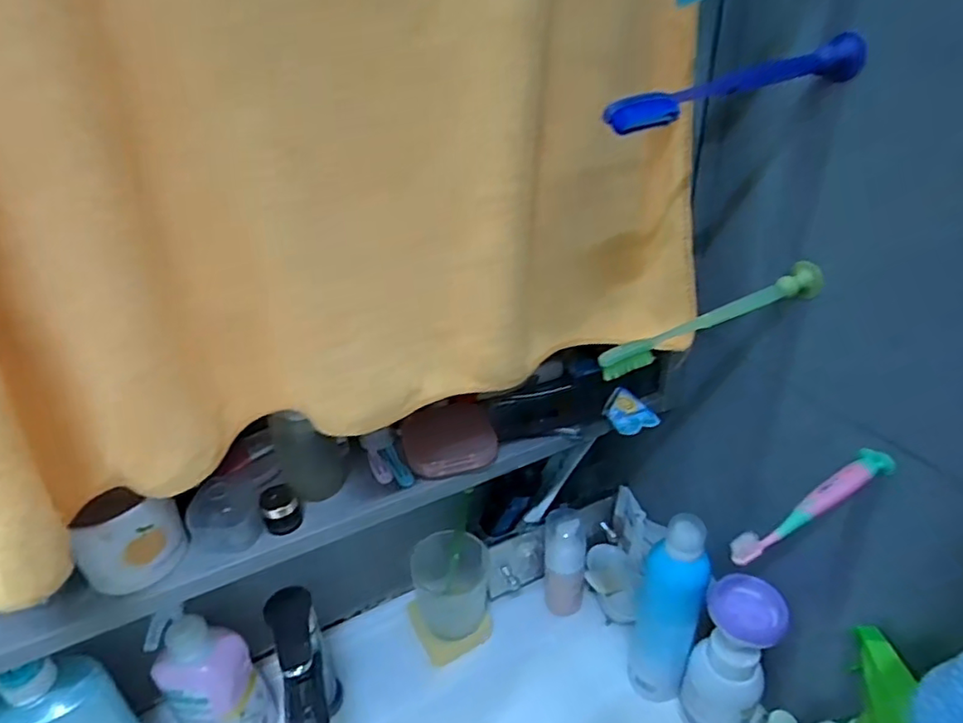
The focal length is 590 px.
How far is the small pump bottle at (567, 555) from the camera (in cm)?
69.9
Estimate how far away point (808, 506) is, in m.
0.396
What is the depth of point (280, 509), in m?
0.455
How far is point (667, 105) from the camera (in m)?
0.326
